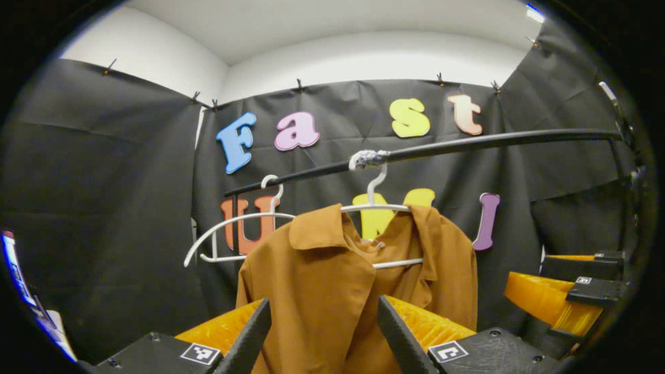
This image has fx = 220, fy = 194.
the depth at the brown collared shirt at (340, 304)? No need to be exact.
about 24 centimetres
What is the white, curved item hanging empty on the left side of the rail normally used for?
It is normally used for hanging up clothes.
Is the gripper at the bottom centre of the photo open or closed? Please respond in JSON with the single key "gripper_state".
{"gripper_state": "open"}
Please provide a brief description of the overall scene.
The view shows an enclosure lined with black sheeting, with a rod running across it and a garment hanging in front of the camera. Large, colourful letters are displayed on the back wall. Parts of robotic grippers are visible at the bottom and on the right.
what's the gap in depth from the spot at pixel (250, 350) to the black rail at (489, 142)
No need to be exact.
about 13 centimetres
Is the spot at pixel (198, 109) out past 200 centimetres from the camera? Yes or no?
no
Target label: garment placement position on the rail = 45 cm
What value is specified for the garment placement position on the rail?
The specified garment placement position is 45 cm.
